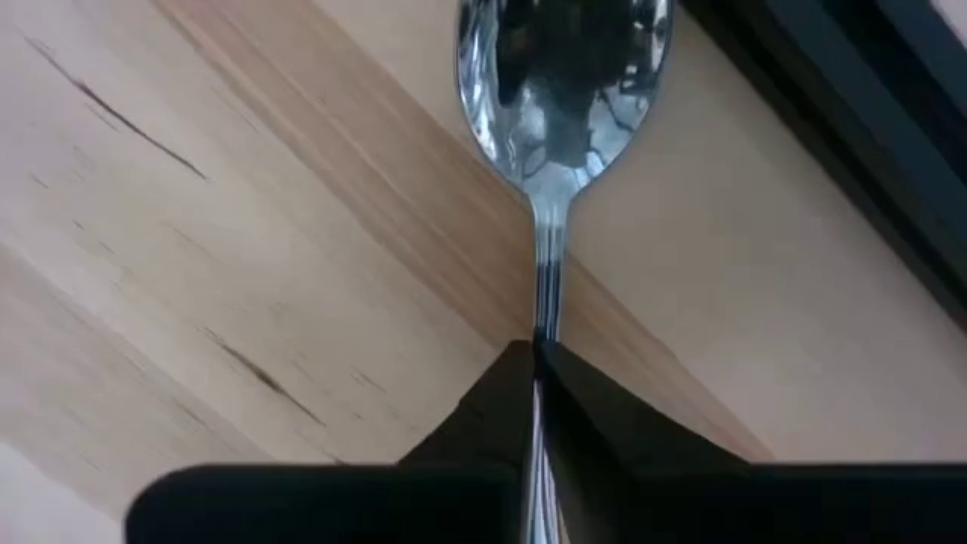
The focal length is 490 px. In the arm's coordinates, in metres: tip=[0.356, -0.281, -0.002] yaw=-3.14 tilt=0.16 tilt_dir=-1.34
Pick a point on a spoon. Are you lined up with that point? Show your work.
Spoon: at (562, 105)
Going straight down, the gripper lands at: (531, 354)
Error right in the picture ≈ 0.004 m
Error up in the picture ≈ 0.053 m
Picture right, in the arm's axes = (cos(yaw), sin(yaw)) = (cos(-3.14), sin(-3.14)) = (-1.000, -0.002)
Picture up, in the arm's axes = (-sin(yaw), cos(yaw)) = (0.002, -1.000)
Move = error right · picture right + error up · picture up = 0.004 · (-1.000, -0.002) + 0.053 · (0.002, -1.000) = (-0.004, -0.053) m
Target = tip + move = (0.356, -0.281) + (-0.004, -0.053) = (0.352, -0.334) m
Length of the move = √((-0.004)² + (-0.053)²) = 0.053 m
Lined up (within 0.02 m)? 0.053 ≥ 0.02, so no
